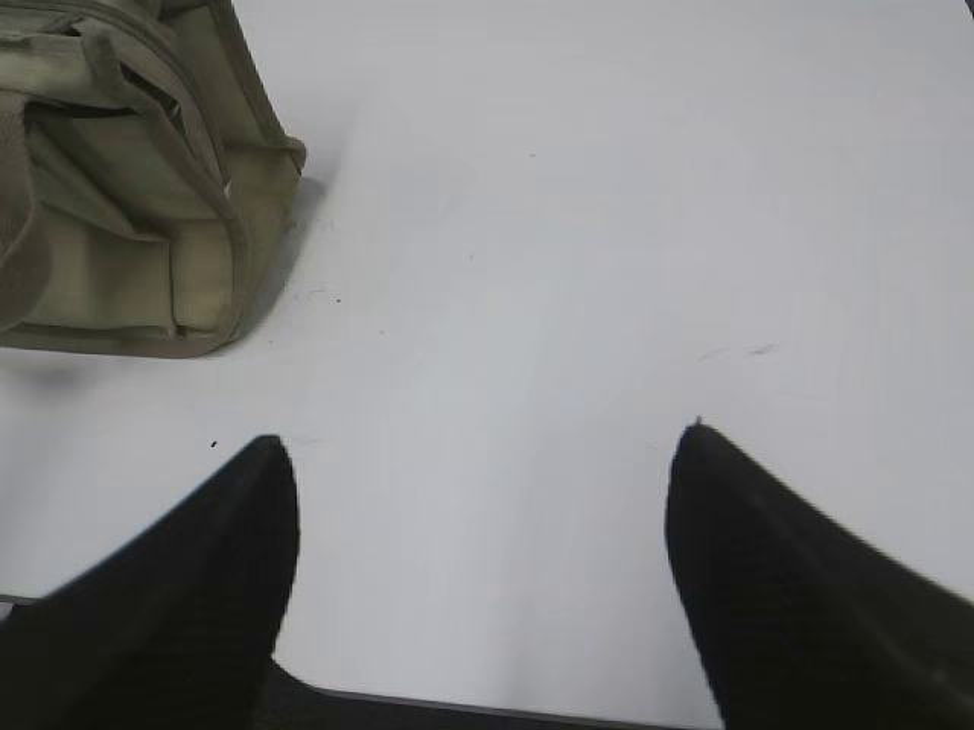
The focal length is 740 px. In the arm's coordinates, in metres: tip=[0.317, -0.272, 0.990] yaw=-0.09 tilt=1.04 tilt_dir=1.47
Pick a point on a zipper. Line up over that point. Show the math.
Zipper: at (149, 41)
Where the gripper would land: (474, 723)
Gap right in the picture ≈ -0.139 m
Gap up in the picture ≈ 0.249 m
Picture right, in the arm's axes = (cos(yaw), sin(yaw)) = (cos(-0.09), sin(-0.09)) = (0.996, -0.090)
Picture up, in the arm's axes = (-sin(yaw), cos(yaw)) = (0.090, 0.996)
Move = gap right × picture right + gap up × picture up = -0.139 × (0.996, -0.090) + 0.249 × (0.090, 0.996) = (-0.116, 0.261) m
Target = tip + move = (0.317, -0.272) + (-0.116, 0.261) = (0.201, -0.011) m
Length of the move = √((-0.116)² + 0.261²) = 0.286 m
Lined up to begin with (within 0.02 m)? 0.286 ≥ 0.02, so no
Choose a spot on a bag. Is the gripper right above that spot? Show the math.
Bag: at (149, 163)
Where the gripper would land: (474, 723)
Gap right in the picture ≈ -0.144 m
Gap up in the picture ≈ 0.215 m
Picture right, in the arm's axes = (cos(yaw), sin(yaw)) = (cos(-0.09), sin(-0.09)) = (0.996, -0.090)
Picture up, in the arm's axes = (-sin(yaw), cos(yaw)) = (0.090, 0.996)
Move = gap right × picture right + gap up × picture up = -0.144 × (0.996, -0.090) + 0.215 × (0.090, 0.996) = (-0.124, 0.227) m
Target = tip + move = (0.317, -0.272) + (-0.124, 0.227) = (0.193, -0.045) m
Length of the move = √((-0.124)² + 0.227²) = 0.259 m
Lined up (within 0.02 m)? 0.259 ≥ 0.02, so no
